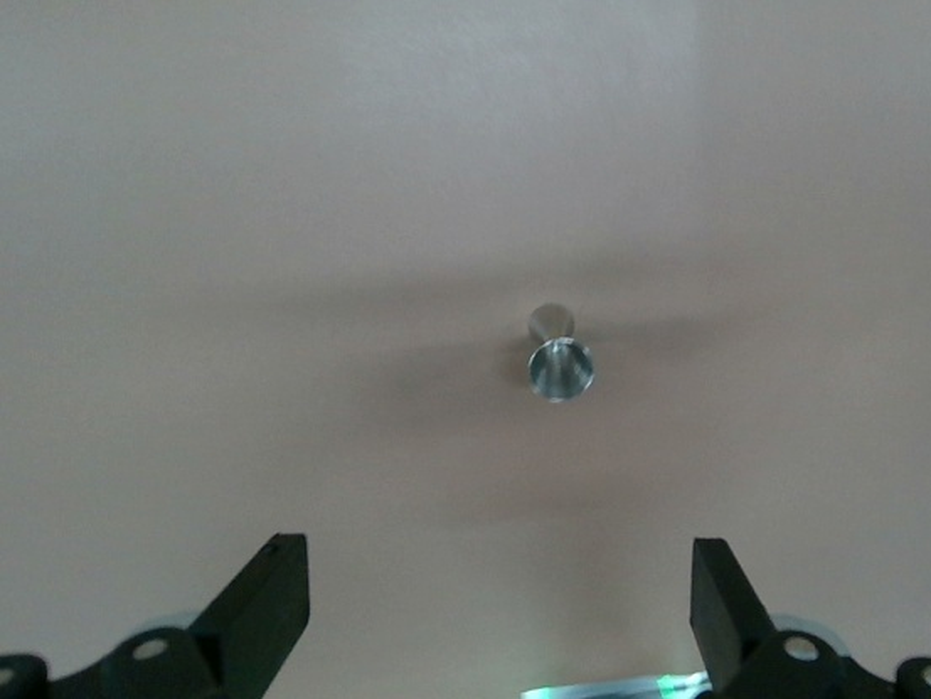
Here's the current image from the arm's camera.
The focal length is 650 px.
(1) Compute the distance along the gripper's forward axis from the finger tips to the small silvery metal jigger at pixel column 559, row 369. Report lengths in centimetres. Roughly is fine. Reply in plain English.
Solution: To be level with the small silvery metal jigger at pixel column 559, row 369, the gripper must still advance 32 centimetres.
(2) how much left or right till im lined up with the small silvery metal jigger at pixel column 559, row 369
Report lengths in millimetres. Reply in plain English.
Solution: Measured sideways from the fingers, the position of the small silvery metal jigger at pixel column 559, row 369 is 21 millimetres right.
